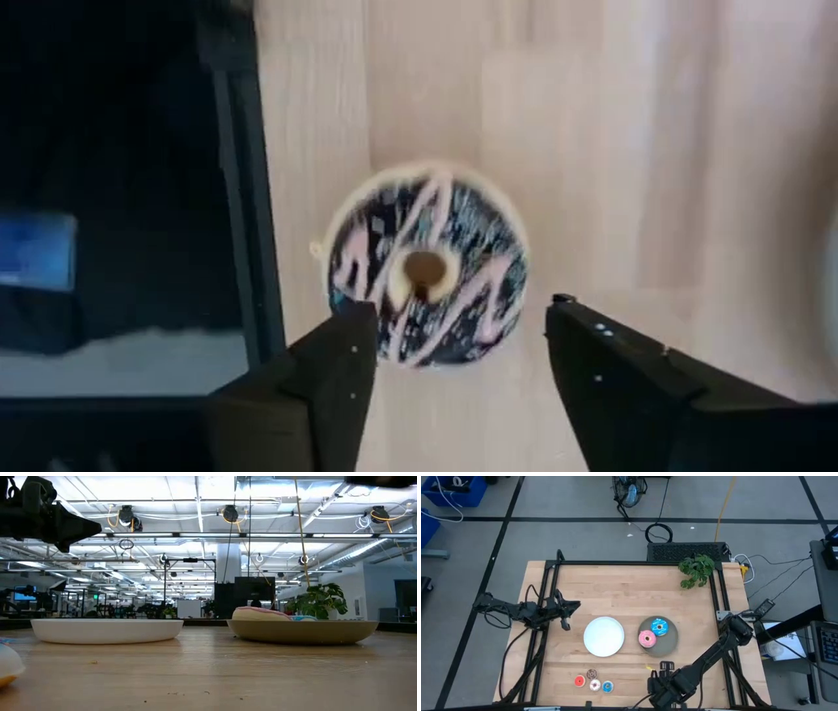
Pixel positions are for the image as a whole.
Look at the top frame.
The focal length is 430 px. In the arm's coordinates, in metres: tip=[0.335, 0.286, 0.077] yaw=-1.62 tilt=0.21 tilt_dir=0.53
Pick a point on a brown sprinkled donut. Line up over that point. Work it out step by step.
Brown sprinkled donut: pixel (426, 266)
Spot straight below the gripper: (464, 267)
Gap right in the image ≈ -0.014 m
Gap up in the image ≈ 0.000 m
Image right, in the arm's axes = (cos(yaw), sin(yaw)) = (cos(-1.62), sin(-1.62)) = (-0.049, -0.999)
Image up, in the arm's axes = (-sin(yaw), cos(yaw)) = (0.999, -0.049)
Move = gap right * image right + gap up * image up = -0.014 * (-0.049, -0.999) + 0.000 * (0.999, -0.049) = (0.001, 0.014) m
Goal = tip + move = (0.335, 0.286) + (0.001, 0.014) = (0.336, 0.300) m
Length of the move = sqrt(0.001^2 + 0.014^2) = 0.014 m
Already lined up (within 0.02 m)? 0.014 < 0.02, so yes
